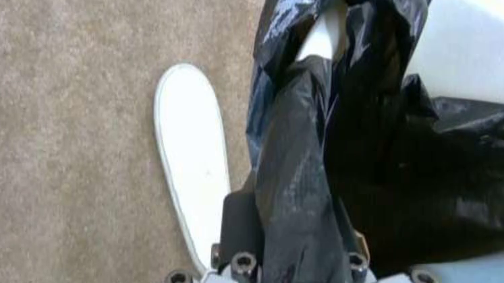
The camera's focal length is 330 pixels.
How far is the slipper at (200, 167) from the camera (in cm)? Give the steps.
Actual size ≈ 9.6 cm
Edges: (164, 173), (227, 163)
Size in pixels = sqrt((227 - 164)^2 + (173 - 163)^2) = 64 px
Depth = focal length * actual size / size in pixels = 330 * 9.6 / 64 = 49.5 cm
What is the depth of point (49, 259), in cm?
39.6
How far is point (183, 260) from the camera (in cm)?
46.8
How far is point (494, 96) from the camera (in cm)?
18.9
